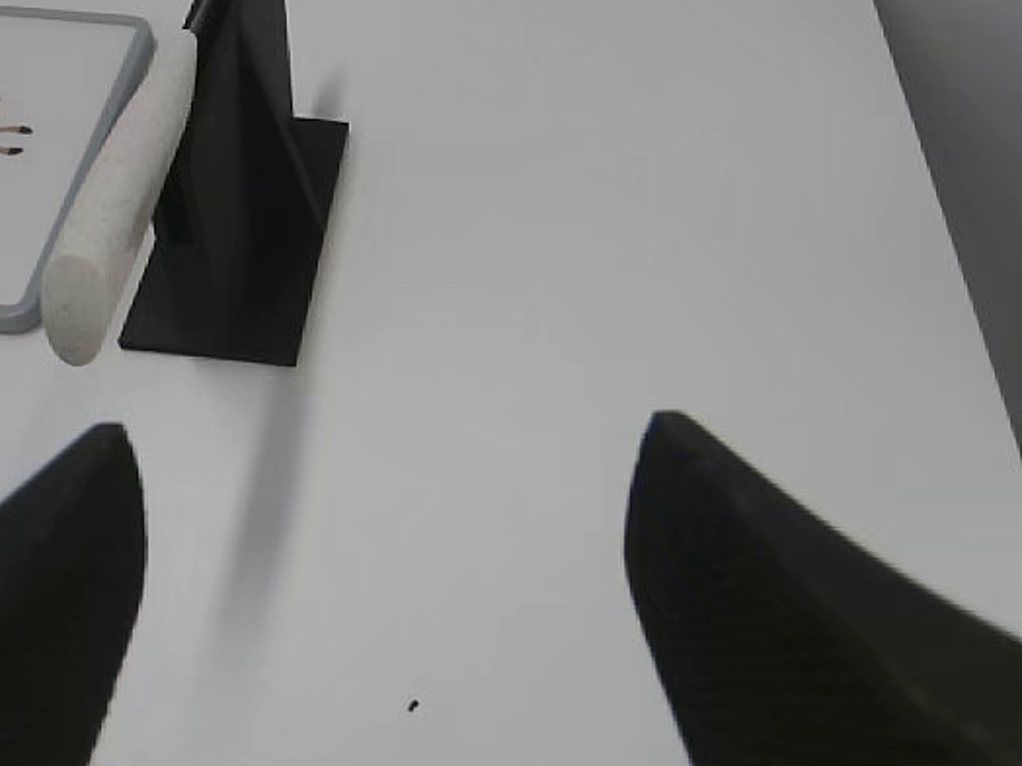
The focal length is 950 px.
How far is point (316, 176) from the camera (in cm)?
47.7
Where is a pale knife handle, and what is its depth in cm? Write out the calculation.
Position in the image: (92, 260)
Opposite edges: (84, 179), (153, 207)
Apparent size = sqrt((153 - 84)**2 + (207 - 179)**2) = 74 px
Real size ~ 2.1 cm
Distance = focal length * real size / apparent size = 950 * 2.1 / 74 = 27.0 cm
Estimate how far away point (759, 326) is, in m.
0.433
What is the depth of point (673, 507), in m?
0.108
